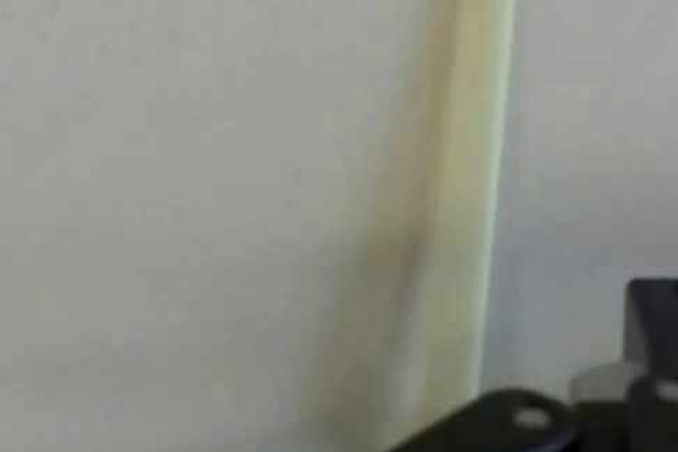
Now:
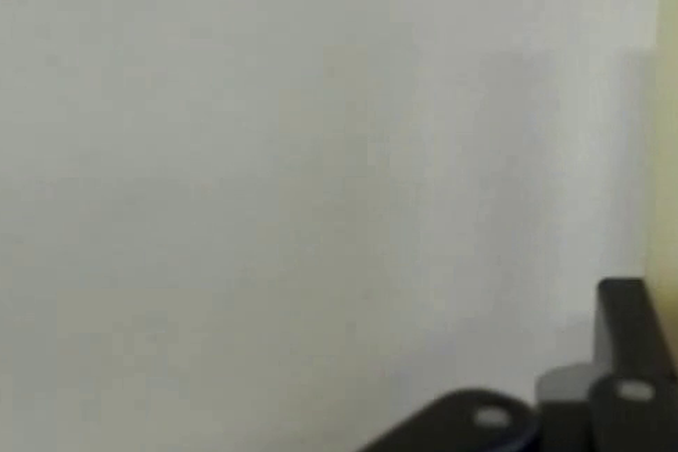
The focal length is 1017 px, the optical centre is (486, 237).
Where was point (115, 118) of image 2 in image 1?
[21, 44]
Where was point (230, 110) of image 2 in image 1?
[126, 19]
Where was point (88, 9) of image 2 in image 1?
out of view
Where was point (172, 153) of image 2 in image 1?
[82, 68]
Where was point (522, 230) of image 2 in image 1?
[436, 89]
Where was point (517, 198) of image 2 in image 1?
[425, 59]
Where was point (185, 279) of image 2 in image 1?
[125, 181]
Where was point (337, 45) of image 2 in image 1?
out of view
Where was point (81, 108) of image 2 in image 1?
out of view
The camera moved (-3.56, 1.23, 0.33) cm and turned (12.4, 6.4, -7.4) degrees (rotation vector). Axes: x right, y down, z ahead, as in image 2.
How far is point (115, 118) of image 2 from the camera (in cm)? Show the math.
In image 1: (21, 44)
Lens distortion: small
With the camera's turn undone = (21, 44) rotated by (-12.4, -6.4, 7.4) degrees = (-95, 194)
Shift in x = -95 - 115 = -210 px
Pixels from centre = -95 - 486 = -581 px
Depth = (focal length * move right - pixels from centre * move ahead) / shift = (1017 * (-3.56) - (-581) * 0.33) / (-210) = (-3620.52 - (-191.73)) / (-210) = -3428.79 / (-210) = 16.3 cm
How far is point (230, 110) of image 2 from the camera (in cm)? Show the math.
In image 1: (126, 19)
Lens distortion: small
With the camera's turn undone = (126, 19) rotated by (-12.4, -6.4, 7.4) degrees = (23, 185)
Shift in x = 23 - 230 = -207 px
Pixels from centre = 23 - 486 = -463 px
Depth = (focal length * move right - pixels from centre * move ahead) / shift = (1017 * (-3.56) - (-463) * 0.33) / (-207) = (-3620.52 - (-152.79)) / (-207) = -3467.73 / (-207) = 16.8 cm
